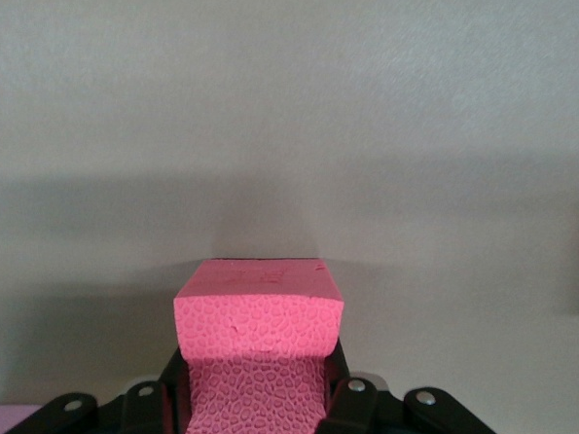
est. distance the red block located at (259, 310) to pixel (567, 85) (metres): 0.176
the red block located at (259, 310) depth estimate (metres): 0.125
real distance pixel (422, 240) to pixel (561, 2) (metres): 0.123
